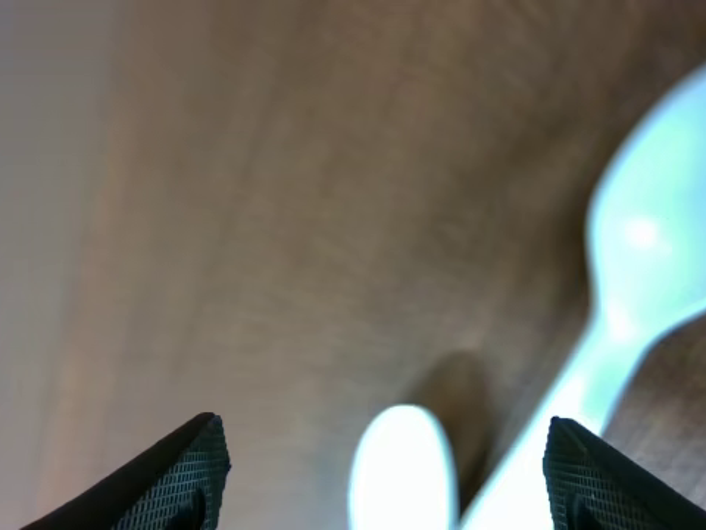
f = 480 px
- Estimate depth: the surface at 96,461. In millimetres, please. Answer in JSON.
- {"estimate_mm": 265}
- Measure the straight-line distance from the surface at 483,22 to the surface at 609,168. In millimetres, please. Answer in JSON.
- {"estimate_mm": 56}
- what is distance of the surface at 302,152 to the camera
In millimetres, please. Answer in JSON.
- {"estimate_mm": 173}
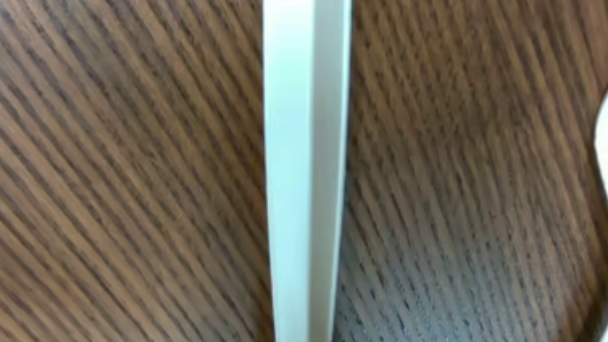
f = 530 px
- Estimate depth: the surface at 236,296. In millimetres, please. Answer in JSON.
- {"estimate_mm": 88}
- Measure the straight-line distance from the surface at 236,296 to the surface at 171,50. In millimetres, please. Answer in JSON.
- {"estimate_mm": 41}
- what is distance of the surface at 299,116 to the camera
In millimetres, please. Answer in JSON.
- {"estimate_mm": 74}
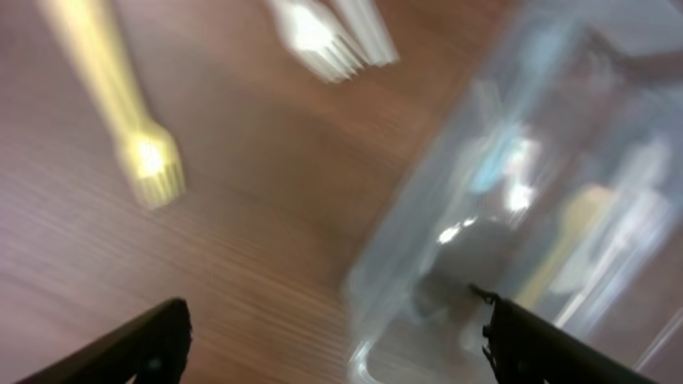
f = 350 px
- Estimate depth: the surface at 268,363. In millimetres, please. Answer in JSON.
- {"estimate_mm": 309}
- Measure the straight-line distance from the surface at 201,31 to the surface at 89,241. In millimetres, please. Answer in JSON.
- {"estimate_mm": 176}
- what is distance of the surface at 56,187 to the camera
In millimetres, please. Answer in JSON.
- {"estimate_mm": 245}
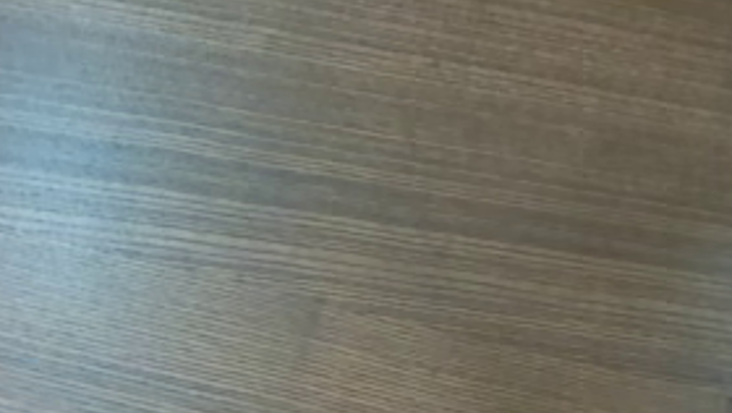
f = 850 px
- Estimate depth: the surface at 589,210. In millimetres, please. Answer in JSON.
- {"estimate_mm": 334}
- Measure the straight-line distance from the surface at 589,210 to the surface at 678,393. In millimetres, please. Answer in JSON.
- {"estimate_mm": 80}
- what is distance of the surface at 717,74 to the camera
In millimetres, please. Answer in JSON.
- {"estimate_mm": 337}
